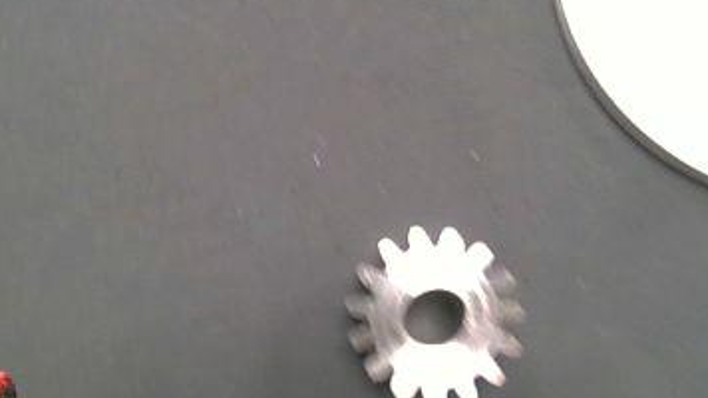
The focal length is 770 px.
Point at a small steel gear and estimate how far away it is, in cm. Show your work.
Pixel: (434, 317)
Endpoints: (387, 380), (491, 251)
Size in the image = √((491 - 387)² + (380 - 251)²) = 166 px
Real size ≈ 4.1 cm
Depth = focal length × real size / size in the image = 770 × 4.1 / 166 = 19.0 cm
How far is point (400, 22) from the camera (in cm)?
21.2
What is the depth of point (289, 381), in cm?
20.2
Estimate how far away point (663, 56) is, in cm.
20.1
